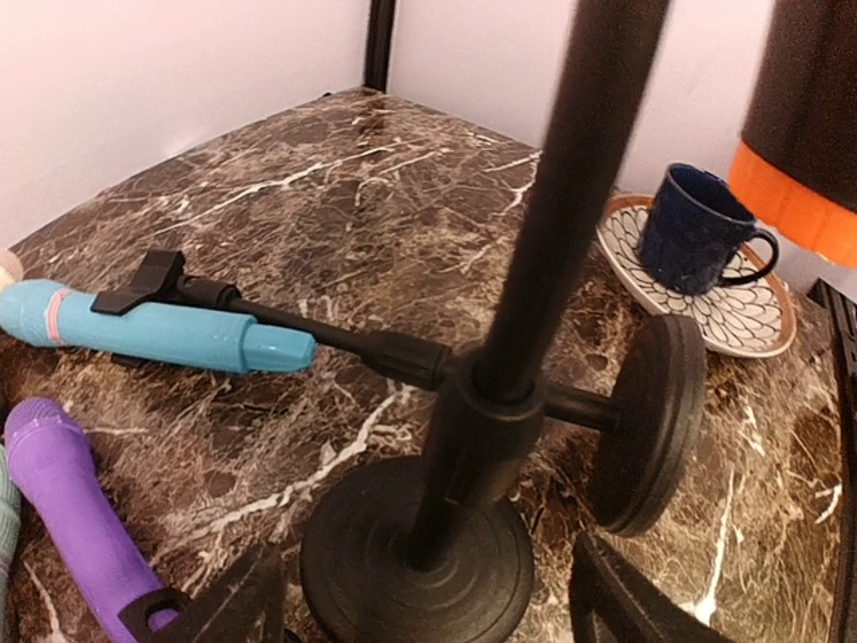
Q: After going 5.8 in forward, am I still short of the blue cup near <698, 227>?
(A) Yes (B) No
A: (A)
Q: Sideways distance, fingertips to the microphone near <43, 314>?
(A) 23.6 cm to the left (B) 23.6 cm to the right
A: (A)
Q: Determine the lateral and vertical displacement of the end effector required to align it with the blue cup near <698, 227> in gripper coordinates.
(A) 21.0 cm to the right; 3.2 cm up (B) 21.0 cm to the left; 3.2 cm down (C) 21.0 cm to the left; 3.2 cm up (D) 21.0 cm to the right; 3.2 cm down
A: (A)
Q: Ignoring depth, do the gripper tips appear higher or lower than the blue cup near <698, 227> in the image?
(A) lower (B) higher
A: (A)
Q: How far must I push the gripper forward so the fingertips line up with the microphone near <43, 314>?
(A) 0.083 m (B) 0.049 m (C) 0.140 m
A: (C)
